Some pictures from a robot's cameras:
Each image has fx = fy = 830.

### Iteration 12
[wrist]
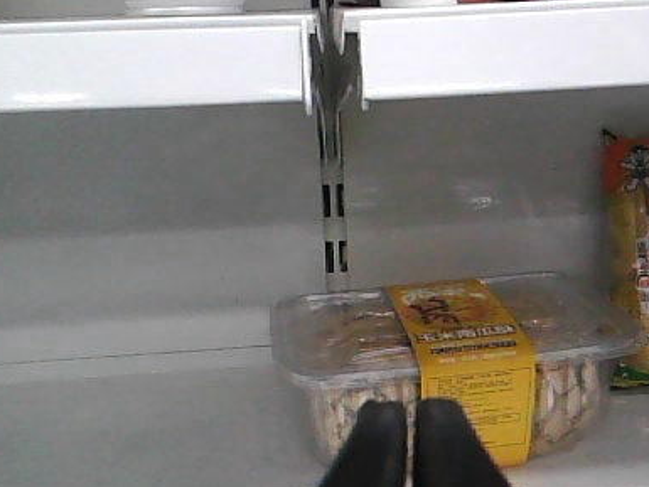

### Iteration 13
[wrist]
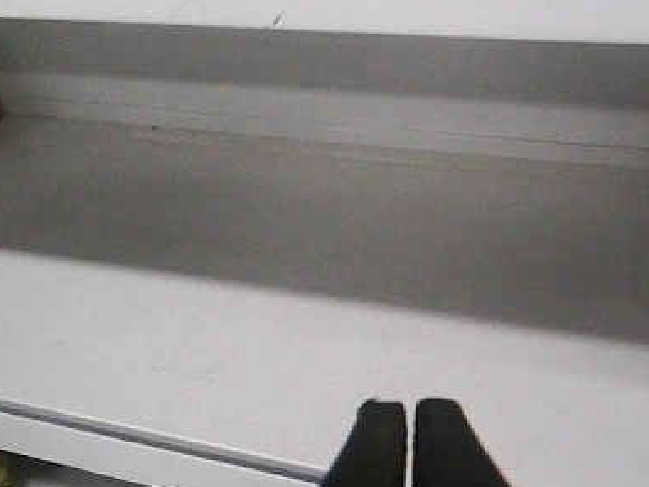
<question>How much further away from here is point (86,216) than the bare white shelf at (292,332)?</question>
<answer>6.7 inches</answer>
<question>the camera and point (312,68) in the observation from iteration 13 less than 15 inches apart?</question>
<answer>nope</answer>
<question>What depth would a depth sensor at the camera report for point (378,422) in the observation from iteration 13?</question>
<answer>4.2 inches</answer>
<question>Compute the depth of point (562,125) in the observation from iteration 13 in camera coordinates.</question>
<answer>25.9 inches</answer>
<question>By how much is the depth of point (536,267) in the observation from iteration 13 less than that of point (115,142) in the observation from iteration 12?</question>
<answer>4.2 inches</answer>
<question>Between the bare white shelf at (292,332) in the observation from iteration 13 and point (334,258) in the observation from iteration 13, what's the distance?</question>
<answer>3.3 inches</answer>
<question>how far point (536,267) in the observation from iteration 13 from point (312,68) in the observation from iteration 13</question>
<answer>10.9 inches</answer>
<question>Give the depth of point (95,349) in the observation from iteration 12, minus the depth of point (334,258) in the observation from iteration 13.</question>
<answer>4.3 inches</answer>
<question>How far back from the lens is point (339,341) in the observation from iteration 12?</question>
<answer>21.7 inches</answer>
